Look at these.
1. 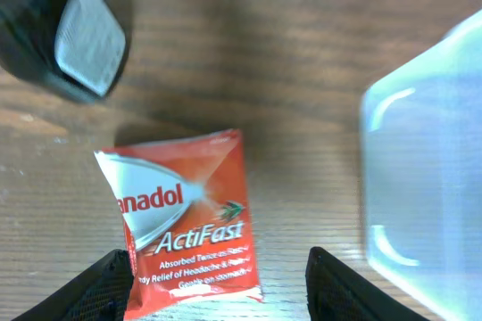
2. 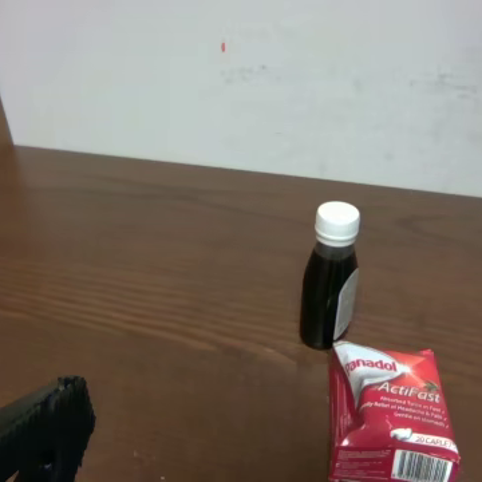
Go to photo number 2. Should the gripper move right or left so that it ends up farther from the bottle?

Left.

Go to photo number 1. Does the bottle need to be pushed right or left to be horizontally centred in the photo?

Right.

